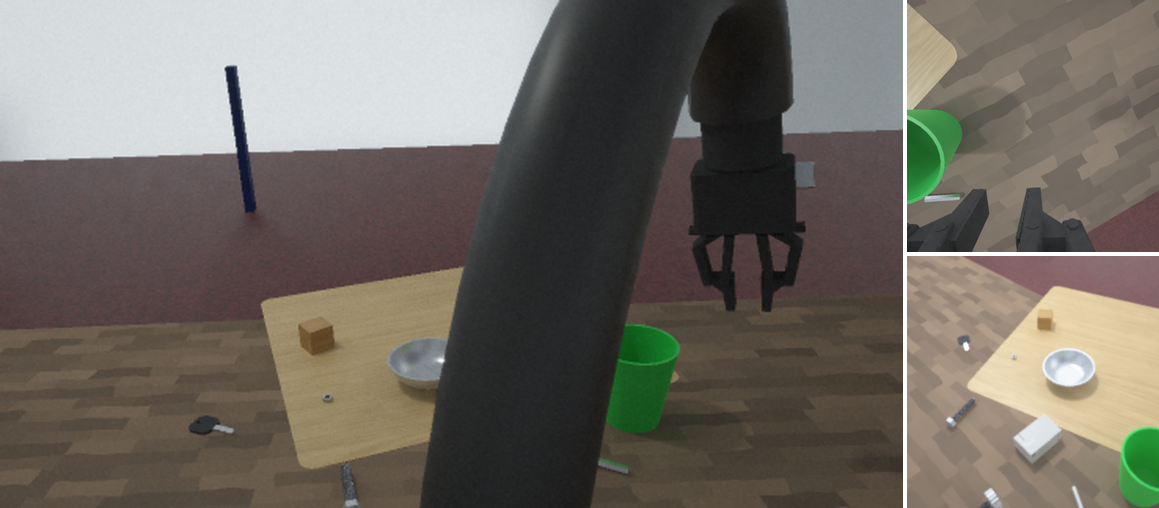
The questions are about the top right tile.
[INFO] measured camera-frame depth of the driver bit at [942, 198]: 234 mm.
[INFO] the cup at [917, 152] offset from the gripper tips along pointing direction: 111 mm.
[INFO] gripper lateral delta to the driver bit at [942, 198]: 119 mm left.
